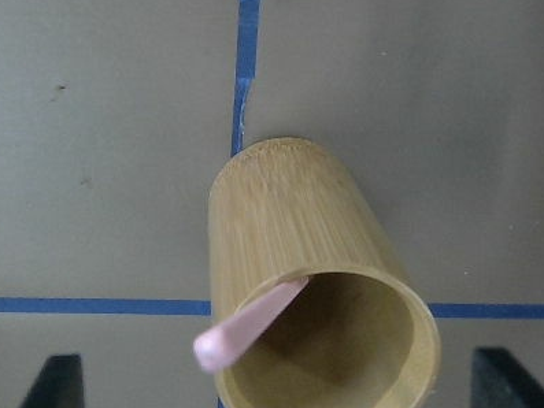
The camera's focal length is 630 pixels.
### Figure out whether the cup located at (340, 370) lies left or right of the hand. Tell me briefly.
It's right for the cup located at (340, 370).

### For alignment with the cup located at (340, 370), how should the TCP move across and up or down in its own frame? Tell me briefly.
You'd move 36 mm right and 52 mm down.

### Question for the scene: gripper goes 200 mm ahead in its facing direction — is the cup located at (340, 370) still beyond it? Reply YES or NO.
NO

